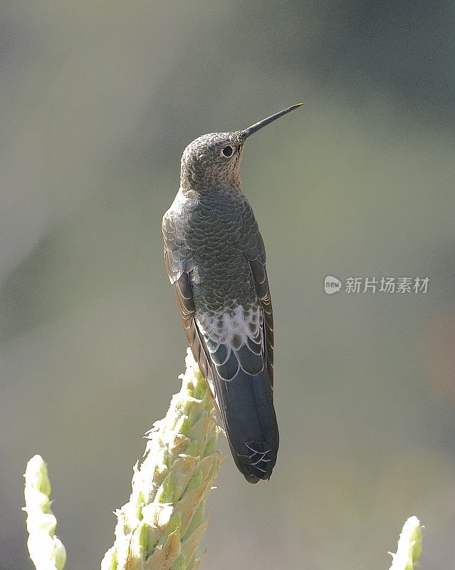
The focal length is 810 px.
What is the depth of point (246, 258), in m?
0.41
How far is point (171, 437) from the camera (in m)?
0.29
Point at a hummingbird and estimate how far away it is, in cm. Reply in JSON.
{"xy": [227, 294], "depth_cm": 39.8}
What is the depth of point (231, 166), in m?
0.42
